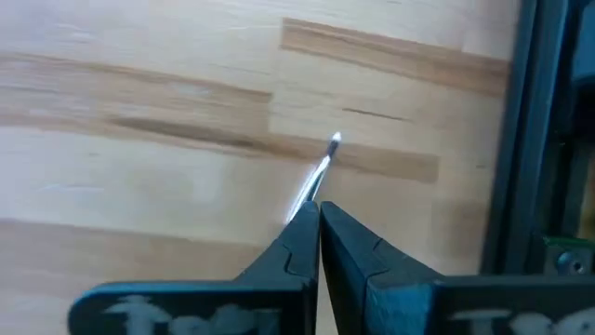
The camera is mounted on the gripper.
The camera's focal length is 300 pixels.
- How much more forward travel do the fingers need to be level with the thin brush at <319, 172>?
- Estimated 18 mm.
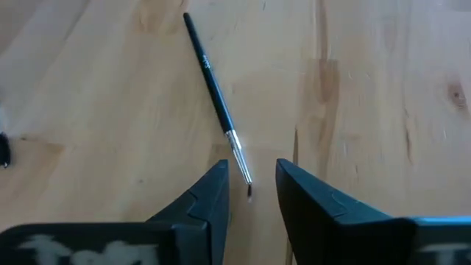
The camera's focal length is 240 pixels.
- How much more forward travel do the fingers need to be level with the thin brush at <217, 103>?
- Estimated 42 mm.
